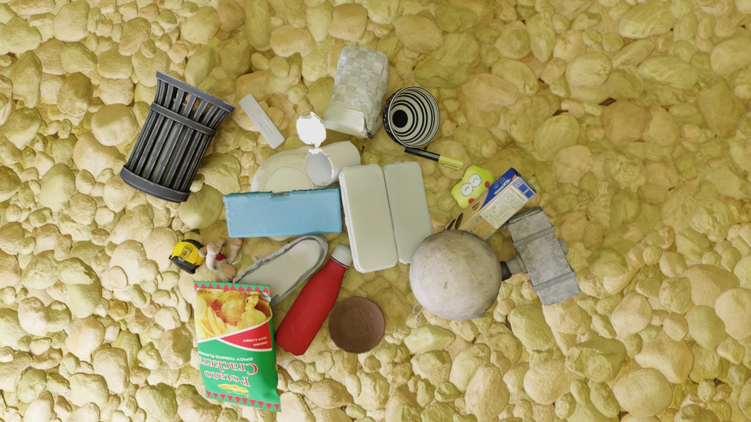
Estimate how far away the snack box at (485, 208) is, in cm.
104.2
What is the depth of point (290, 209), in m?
1.040
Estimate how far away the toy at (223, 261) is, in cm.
111.2
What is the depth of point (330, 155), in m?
1.028
